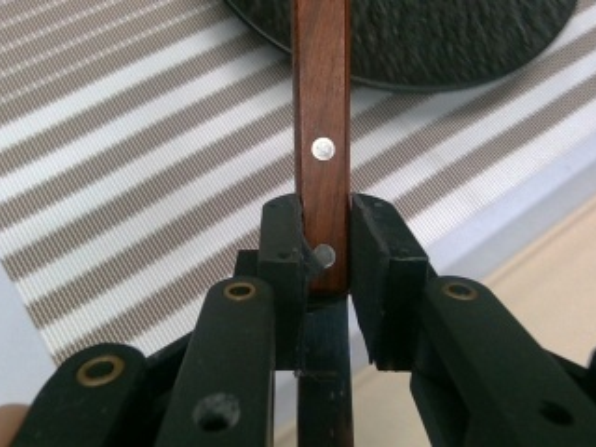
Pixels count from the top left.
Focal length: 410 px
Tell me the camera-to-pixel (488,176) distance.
19.9 cm
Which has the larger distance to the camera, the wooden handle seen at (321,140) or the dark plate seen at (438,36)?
the dark plate
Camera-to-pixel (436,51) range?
19.8 cm
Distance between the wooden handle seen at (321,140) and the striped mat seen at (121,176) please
11.7 cm
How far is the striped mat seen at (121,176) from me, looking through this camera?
17.7 cm
